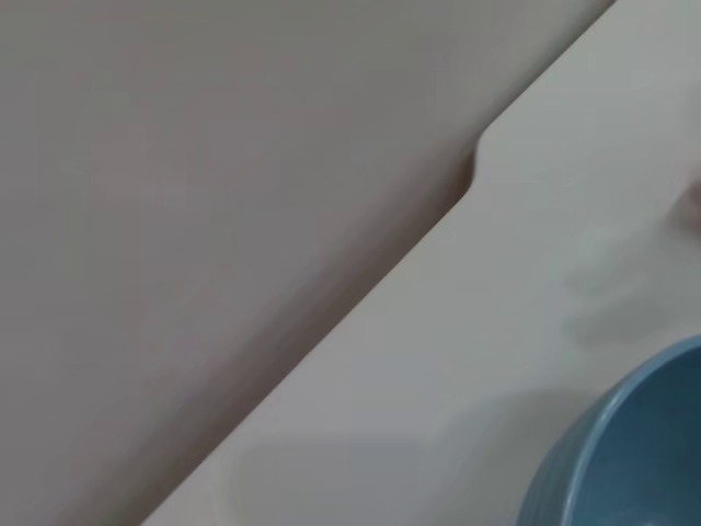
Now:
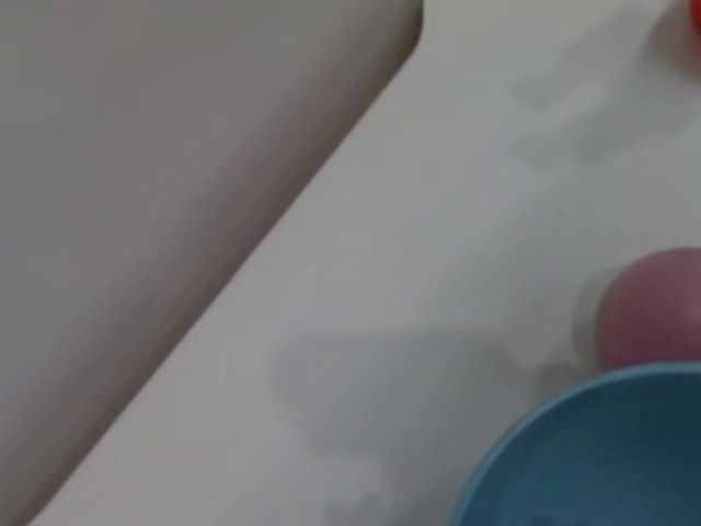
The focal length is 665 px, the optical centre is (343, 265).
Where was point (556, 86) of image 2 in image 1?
[591, 238]
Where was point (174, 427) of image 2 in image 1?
[223, 511]
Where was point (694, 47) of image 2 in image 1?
out of view
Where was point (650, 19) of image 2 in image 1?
[675, 190]
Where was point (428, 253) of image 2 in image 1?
[471, 373]
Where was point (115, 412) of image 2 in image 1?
[159, 491]
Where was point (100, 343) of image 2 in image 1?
[162, 422]
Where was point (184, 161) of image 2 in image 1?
[265, 266]
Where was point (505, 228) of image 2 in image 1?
[543, 358]
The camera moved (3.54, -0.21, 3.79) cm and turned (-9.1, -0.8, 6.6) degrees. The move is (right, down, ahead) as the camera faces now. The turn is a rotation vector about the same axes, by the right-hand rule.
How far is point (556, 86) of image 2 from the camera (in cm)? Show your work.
Same point in image 1: (591, 238)
Lens distortion: small
Corrected for the turn = (591, 238) rotated by (9.1, 0.8, -6.6) degrees = (596, 100)
Parallax in x = 596 - 556 = 40 px
Pixels from centre = 596 - 343 = 253 px
Depth = (focal length × move right - pixels from centre × move ahead) / parallax = (665 × 3.54 - 253 × 3.79) / 40 = (2354.1 - 958.87) / 40 = 1395.23 / 40 = 34.9 cm
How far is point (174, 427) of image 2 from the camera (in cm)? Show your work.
Same point in image 1: (223, 511)
Lens distortion: small
Corrected for the turn = (223, 511) rotated by (9.1, 0.8, -6.6) degrees = (260, 407)
Parallax in x = 260 - 174 = 86 px
Pixels from centre = 260 - 343 = -83 px
Depth = (focal length × move right - pixels from centre × move ahead) / parallax = (665 × 3.54 - (-83) × 3.79) / 86 = (2354.1 - (-314.57)) / 86 = 2668.67 / 86 = 31.0 cm
